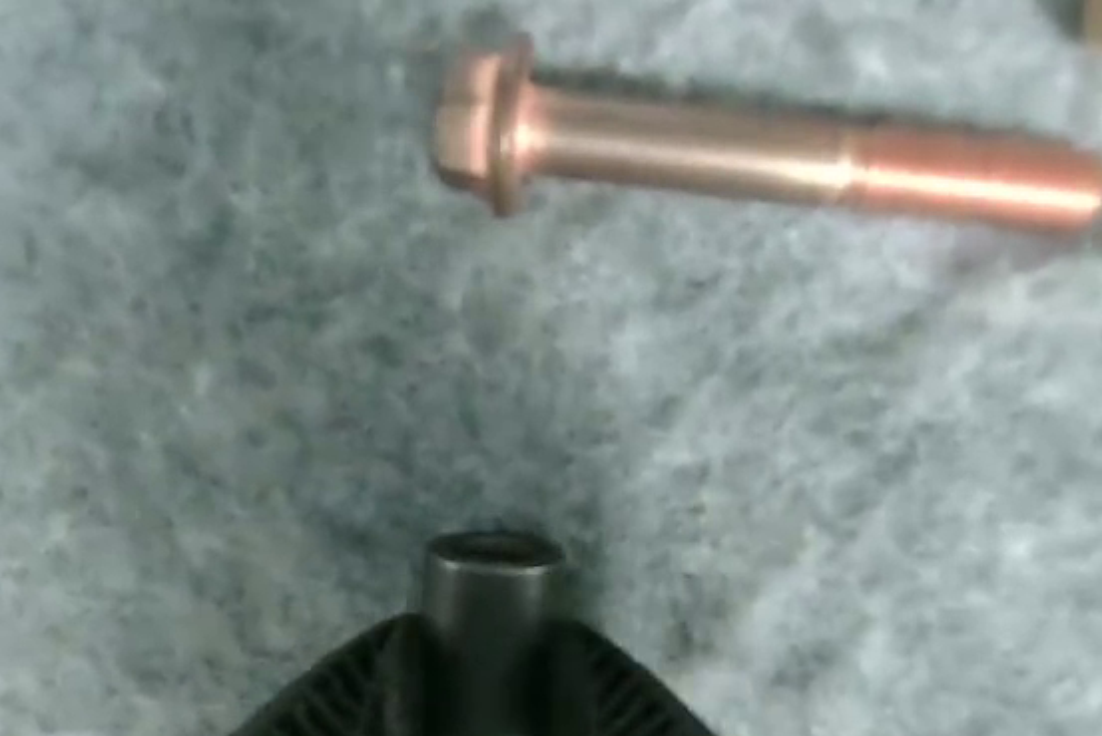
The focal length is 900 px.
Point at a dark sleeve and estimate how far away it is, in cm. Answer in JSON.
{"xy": [487, 691], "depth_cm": 11.2}
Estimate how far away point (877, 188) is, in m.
0.099
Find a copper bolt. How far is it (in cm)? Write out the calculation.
Pixel: (760, 156)
Edge pixels: (433, 124), (1071, 144)
Apparent span = √((1071 − 433)² + (144 − 124)²) = 638 px
Real span ≈ 7.1 cm
Depth = focal length × real span ÷ apparent span = 900 × 7.1 ÷ 638 = 10.0 cm
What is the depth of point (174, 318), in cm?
12.2
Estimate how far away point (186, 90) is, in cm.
11.7
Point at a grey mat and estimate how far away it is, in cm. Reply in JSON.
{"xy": [106, 401], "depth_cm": 12.6}
